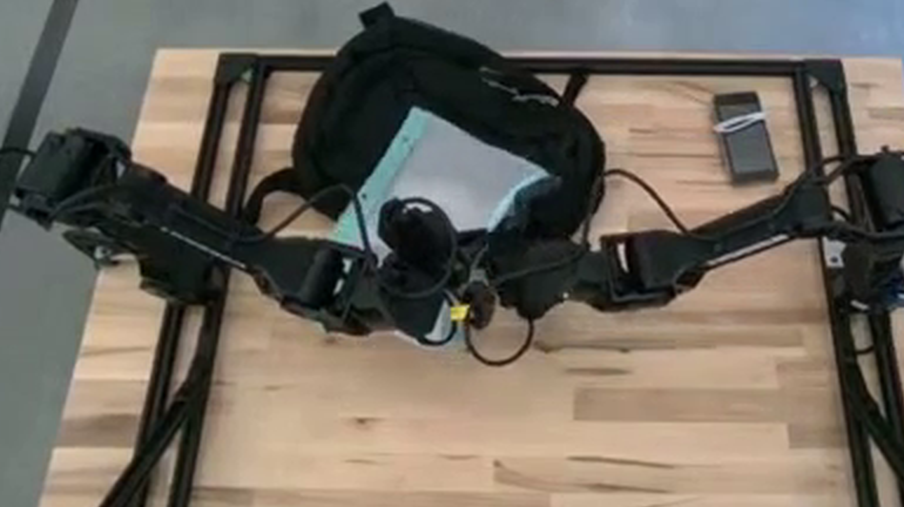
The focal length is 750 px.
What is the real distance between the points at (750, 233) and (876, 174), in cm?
12.8
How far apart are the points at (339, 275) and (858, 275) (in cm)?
61.3
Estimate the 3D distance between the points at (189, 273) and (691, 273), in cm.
59.4
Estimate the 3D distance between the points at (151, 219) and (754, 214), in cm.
56.6
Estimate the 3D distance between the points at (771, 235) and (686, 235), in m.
0.095
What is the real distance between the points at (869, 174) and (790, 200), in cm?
8.1
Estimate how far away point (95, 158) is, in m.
0.705
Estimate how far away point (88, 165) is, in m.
0.698
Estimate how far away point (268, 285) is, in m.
0.734
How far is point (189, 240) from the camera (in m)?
0.695
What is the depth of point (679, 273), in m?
0.777
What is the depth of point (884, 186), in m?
0.697
